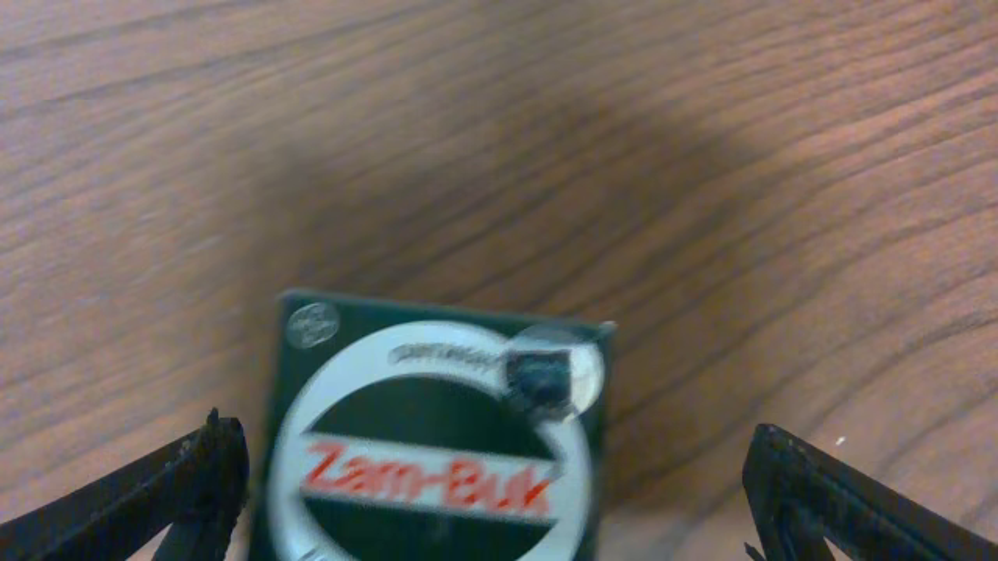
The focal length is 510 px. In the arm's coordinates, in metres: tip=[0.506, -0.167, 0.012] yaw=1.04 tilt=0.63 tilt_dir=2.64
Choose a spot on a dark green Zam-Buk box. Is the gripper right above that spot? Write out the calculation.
Dark green Zam-Buk box: pixel (434, 454)
Going straight down, the gripper lands at: (493, 464)
Gap right in the picture: about -0.010 m
Gap up in the picture: about 0.002 m
Picture right, in the arm's axes = (cos(yaw), sin(yaw)) = (cos(1.04), sin(1.04)) = (0.506, 0.862)
Picture up, in the arm's axes = (-sin(yaw), cos(yaw)) = (-0.862, 0.506)
Move = gap right * picture right + gap up * picture up = -0.010 * (0.506, 0.862) + 0.002 * (-0.862, 0.506) = (-0.007, -0.008) m
Goal = tip + move = (0.506, -0.167) + (-0.007, -0.008) = (0.499, -0.175) m
Distance to move = sqrt((-0.007)^2 + (-0.008)^2) = 0.011 m
Lined up (within 0.02 m)? 0.011 < 0.02, so yes
